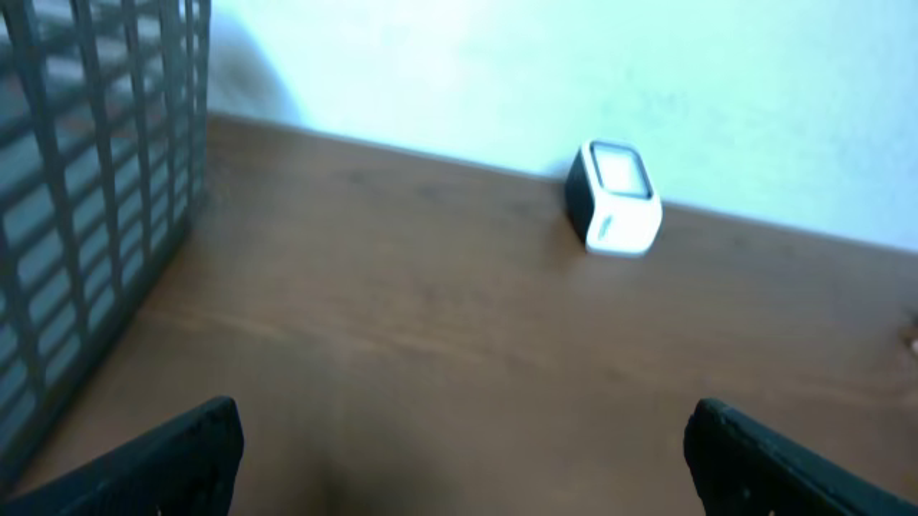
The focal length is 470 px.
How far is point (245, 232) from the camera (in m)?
0.42
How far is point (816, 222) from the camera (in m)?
0.74
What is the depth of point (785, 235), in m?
0.72
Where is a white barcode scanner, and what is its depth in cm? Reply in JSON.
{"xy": [610, 194], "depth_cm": 51.9}
